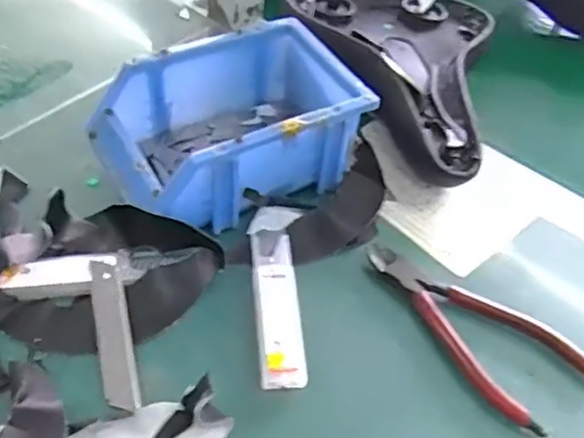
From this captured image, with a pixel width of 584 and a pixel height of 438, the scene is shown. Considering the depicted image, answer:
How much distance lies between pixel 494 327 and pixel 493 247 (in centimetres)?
7.2

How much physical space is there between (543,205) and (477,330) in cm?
14.1

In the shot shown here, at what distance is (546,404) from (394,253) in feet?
0.433

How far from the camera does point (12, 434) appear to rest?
1.086 ft

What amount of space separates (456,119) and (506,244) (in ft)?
0.337

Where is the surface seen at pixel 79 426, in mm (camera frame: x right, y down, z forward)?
(-117, 114, 350)

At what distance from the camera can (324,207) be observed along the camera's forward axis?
0.472 m

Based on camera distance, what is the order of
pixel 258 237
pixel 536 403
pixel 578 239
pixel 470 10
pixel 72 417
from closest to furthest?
pixel 72 417
pixel 536 403
pixel 258 237
pixel 578 239
pixel 470 10

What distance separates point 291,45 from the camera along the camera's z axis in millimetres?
522

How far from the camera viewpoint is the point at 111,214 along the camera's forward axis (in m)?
0.458

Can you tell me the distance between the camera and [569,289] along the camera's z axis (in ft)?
1.491

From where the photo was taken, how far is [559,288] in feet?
1.490

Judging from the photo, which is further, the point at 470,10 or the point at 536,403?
the point at 470,10

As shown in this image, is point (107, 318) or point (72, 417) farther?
point (107, 318)

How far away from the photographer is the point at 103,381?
37.1 centimetres

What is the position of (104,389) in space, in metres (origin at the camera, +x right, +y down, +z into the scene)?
(-0.108, 0.098, 0.366)

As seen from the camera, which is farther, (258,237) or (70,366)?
(258,237)

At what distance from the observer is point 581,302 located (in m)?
0.448

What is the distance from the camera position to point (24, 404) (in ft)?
1.140

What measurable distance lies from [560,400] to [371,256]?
14.4 cm

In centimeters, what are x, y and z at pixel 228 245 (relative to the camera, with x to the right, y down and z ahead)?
(-4.3, 1.8, 43.8)

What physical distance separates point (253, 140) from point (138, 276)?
0.115 metres

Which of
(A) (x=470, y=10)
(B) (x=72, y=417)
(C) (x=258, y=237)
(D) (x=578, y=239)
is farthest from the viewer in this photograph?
(A) (x=470, y=10)
